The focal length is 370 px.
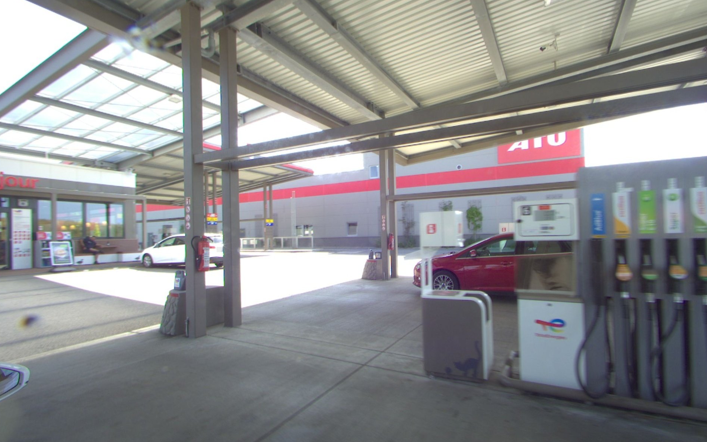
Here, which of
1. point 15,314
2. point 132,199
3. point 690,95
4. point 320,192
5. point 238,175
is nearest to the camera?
point 690,95

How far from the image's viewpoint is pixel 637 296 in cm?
296

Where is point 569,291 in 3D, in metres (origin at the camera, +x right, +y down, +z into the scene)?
(2.02, 0.63, 3.41)

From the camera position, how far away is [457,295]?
8.35 metres

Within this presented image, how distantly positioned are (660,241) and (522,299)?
556 cm

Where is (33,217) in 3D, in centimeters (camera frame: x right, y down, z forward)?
(-1338, -15, 1526)

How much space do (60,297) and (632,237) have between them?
11136 millimetres

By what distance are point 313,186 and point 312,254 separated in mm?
12556

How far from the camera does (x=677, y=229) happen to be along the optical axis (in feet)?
9.44

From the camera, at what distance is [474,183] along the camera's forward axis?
29.5 metres

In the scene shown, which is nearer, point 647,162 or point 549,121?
point 647,162

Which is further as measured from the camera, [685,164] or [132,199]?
[132,199]

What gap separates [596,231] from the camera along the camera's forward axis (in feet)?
10.3

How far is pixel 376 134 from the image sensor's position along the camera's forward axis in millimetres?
3979

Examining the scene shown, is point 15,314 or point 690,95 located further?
point 15,314

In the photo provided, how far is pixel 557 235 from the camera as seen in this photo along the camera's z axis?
325 centimetres

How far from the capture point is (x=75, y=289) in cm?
1001

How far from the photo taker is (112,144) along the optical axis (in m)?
15.5

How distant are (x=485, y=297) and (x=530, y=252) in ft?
4.80

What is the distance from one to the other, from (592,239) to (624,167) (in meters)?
0.61

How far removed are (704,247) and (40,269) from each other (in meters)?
19.0

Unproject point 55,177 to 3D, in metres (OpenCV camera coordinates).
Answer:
(-13.04, -1.83, 15.99)

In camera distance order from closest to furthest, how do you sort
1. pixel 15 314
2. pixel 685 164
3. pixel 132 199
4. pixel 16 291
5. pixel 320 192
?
pixel 685 164
pixel 15 314
pixel 16 291
pixel 132 199
pixel 320 192
